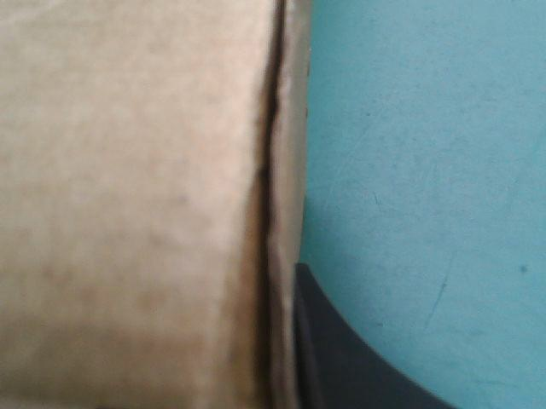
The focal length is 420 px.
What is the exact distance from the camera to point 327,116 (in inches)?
9.66

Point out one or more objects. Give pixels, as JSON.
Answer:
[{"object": "board", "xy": [129, 205]}]

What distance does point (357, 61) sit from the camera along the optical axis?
0.255 m

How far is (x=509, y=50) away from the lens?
0.237m

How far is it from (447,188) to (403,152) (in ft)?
0.097

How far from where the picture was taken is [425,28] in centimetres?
25.3

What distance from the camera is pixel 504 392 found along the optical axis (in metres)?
0.179

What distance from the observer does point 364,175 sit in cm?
22.7

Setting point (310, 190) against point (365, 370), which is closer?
point (365, 370)

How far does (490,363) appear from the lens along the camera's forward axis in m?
0.184

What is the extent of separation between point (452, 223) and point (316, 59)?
12.6cm

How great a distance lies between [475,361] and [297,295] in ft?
0.428

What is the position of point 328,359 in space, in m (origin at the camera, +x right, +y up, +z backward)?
(0.010, -0.030, -0.074)

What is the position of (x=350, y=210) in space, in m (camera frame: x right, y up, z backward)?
(0.041, -0.013, -0.222)

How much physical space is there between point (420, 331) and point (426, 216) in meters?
0.056

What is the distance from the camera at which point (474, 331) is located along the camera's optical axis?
190 millimetres

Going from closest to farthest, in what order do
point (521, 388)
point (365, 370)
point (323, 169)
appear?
point (365, 370) < point (521, 388) < point (323, 169)
